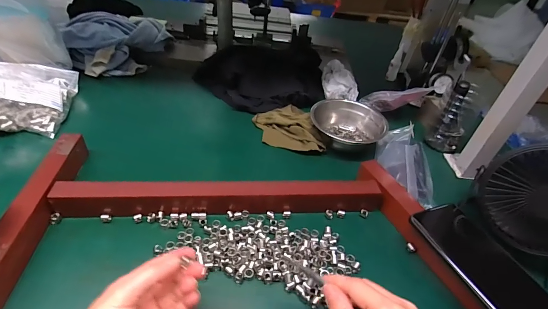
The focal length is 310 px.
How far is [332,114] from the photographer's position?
0.54 m

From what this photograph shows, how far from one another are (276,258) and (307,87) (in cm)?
37.6

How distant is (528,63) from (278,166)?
379mm

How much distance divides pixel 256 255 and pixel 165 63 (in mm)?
521

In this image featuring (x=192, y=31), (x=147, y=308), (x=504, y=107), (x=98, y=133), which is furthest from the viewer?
(x=192, y=31)

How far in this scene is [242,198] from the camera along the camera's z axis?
16.35 inches

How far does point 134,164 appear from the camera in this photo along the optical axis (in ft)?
1.80

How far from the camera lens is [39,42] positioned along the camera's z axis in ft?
1.75

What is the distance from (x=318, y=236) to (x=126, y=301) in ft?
0.73

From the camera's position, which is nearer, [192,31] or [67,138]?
[67,138]

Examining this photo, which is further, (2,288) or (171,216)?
(171,216)

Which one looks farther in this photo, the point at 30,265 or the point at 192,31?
the point at 192,31

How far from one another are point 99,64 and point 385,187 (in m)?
0.59

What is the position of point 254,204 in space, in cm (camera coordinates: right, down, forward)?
(-2.6, 6.6, 40.9)

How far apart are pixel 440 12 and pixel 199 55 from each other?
554 mm

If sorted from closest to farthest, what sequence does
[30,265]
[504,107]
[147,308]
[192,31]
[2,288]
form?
[147,308], [2,288], [30,265], [504,107], [192,31]

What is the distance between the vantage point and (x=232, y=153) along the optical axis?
23.48 inches

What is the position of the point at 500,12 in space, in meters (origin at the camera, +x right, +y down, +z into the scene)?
(0.387, -0.242, 0.528)

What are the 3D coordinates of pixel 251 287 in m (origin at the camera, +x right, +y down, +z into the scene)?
(-0.024, 0.142, 0.332)

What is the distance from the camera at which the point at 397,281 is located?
1.257 feet

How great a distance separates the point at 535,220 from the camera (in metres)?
0.36

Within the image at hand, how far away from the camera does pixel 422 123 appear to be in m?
0.59

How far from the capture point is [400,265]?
1.269 ft
